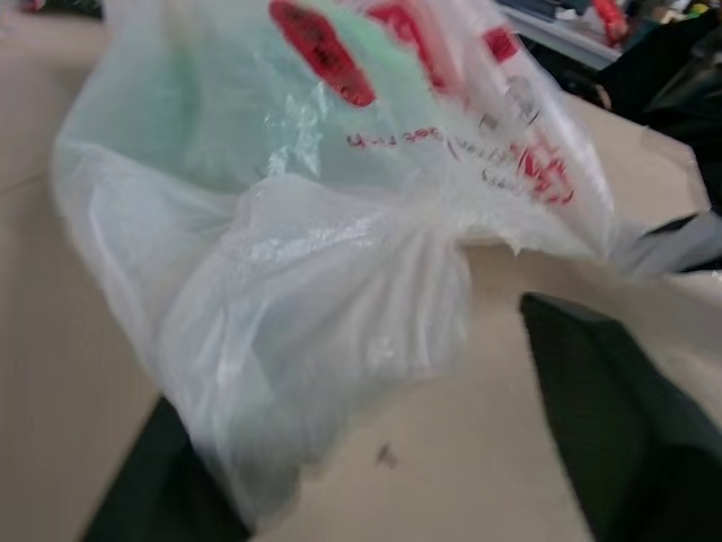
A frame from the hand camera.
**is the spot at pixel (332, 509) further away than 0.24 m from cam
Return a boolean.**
False

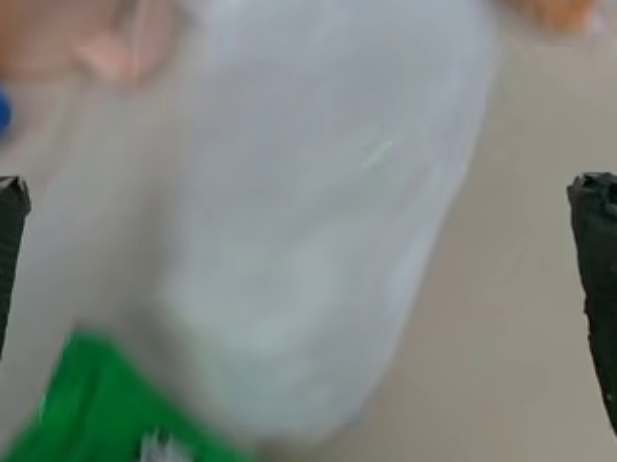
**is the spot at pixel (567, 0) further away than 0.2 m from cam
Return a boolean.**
True

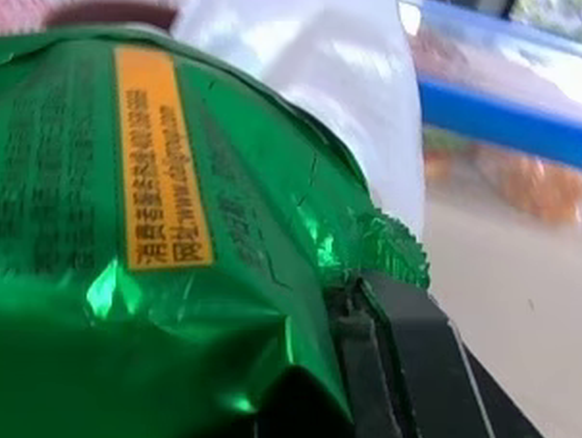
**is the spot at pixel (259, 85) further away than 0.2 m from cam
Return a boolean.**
False

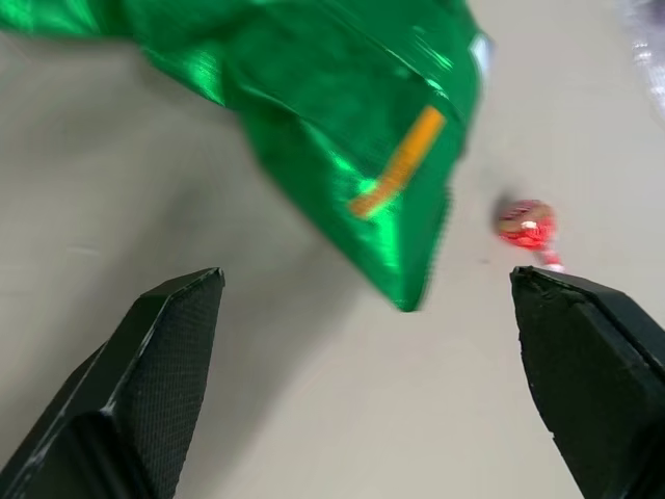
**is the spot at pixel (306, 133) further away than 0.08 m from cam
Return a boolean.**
True

